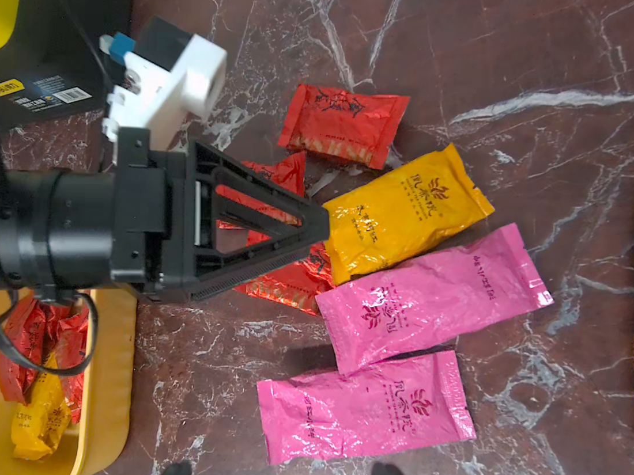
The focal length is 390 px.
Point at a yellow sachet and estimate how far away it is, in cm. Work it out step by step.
Pixel: (393, 217)
Edge pixels: (327, 251), (470, 180)
Span in the image = sqrt((470 - 327)^2 + (251 - 180)^2) = 160 px
Real span ≈ 10.8 cm
Depth = focal length * real span / span in the image = 390 * 10.8 / 160 = 26.3 cm
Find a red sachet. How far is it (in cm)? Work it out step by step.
Pixel: (339, 124)
Edge pixels: (335, 157), (350, 92)
Span in the image = sqrt((350 - 335)^2 + (157 - 92)^2) = 67 px
Real span ≈ 5.0 cm
Depth = focal length * real span / span in the image = 390 * 5.0 / 67 = 29.1 cm
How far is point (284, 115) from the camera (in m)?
0.359
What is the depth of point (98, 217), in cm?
18.0
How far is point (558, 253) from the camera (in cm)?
25.6
